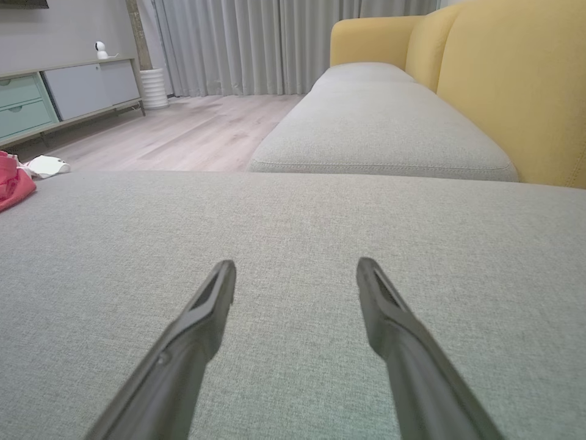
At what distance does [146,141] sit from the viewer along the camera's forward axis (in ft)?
6.944

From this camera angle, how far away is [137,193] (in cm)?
39.6

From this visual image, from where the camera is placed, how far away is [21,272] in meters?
0.260

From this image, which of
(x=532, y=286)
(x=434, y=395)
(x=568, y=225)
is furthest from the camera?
(x=568, y=225)

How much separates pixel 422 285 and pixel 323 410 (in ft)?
0.388

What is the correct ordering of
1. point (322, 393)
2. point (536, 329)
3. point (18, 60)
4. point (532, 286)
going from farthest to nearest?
point (18, 60)
point (532, 286)
point (536, 329)
point (322, 393)

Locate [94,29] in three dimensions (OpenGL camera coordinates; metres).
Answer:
(-1.706, 1.634, -2.629)

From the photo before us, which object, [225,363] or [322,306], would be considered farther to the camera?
[322,306]

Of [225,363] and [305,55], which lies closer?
[225,363]

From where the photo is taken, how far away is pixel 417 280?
22.6 cm

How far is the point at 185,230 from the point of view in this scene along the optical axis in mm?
298

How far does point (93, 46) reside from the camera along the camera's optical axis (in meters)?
2.632

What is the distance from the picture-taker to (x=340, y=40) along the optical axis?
2.566 meters

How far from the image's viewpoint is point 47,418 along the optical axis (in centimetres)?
15.7

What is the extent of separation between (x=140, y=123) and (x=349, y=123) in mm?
2461

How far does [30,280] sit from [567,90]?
768 millimetres

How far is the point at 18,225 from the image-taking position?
33.7 cm

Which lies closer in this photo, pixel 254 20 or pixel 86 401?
pixel 86 401

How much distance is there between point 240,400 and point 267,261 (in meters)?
0.113

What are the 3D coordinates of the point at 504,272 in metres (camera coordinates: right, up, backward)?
(0.167, -0.041, -0.233)

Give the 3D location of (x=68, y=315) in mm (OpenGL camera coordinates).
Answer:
(-168, -71, -215)

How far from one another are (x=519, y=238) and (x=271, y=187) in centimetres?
27.0

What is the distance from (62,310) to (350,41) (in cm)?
284.2
